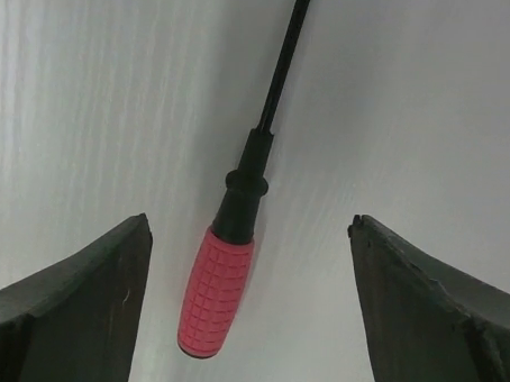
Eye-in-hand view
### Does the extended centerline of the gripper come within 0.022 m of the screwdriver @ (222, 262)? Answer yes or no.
No

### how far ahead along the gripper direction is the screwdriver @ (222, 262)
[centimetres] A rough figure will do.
1

